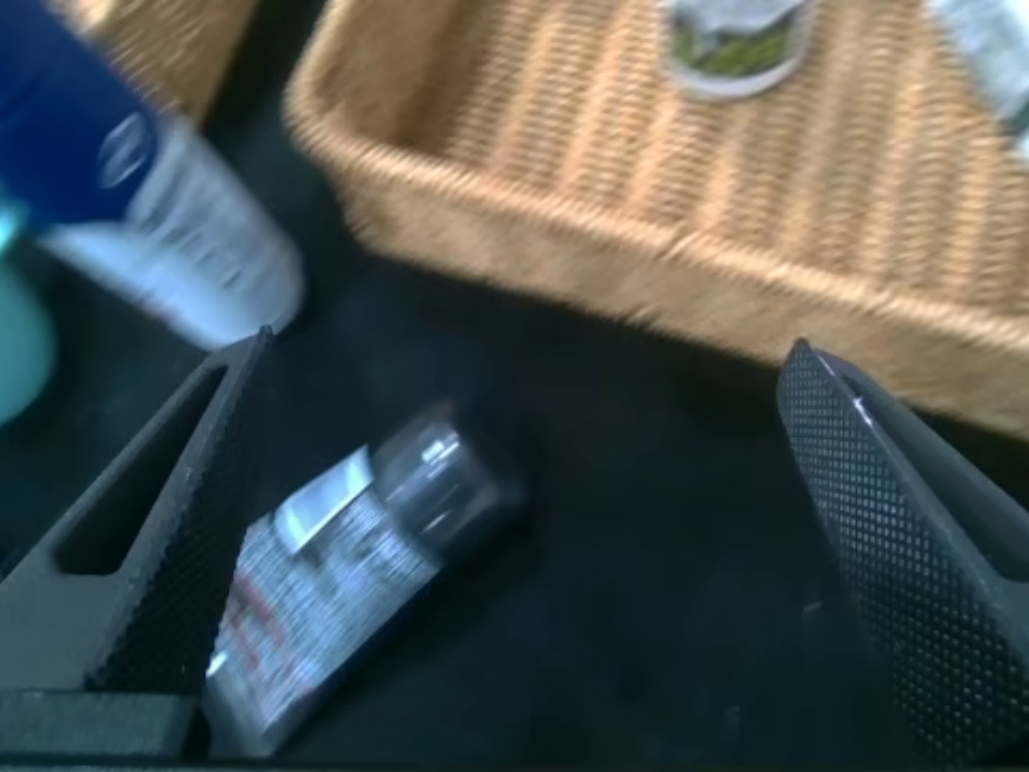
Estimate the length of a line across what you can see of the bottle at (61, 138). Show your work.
Actual span ≈ 3.9 cm
Edges: (14, 196), (115, 73)
Span in the image = √((115 - 14)² + (196 - 73)²) = 159 px
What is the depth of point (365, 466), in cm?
22.0
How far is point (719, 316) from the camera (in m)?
0.22
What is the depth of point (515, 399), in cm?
25.4
